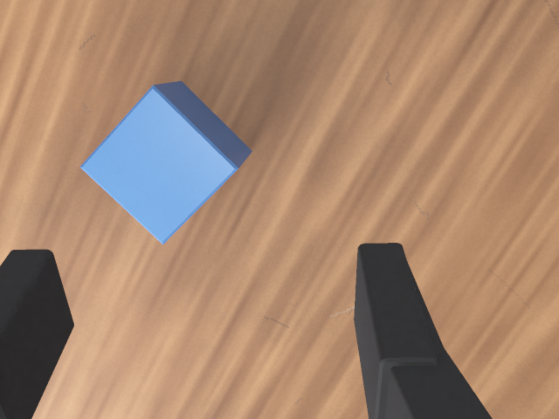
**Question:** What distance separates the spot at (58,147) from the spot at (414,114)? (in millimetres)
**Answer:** 122 mm

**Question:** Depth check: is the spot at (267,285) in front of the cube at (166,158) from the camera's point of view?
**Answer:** No

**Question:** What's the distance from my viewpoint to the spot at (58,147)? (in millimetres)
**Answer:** 196 mm

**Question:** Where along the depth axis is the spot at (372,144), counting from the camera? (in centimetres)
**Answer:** 18.7 cm

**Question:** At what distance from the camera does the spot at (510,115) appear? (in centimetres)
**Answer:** 18.1 cm

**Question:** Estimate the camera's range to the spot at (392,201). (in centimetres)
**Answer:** 19.1 cm

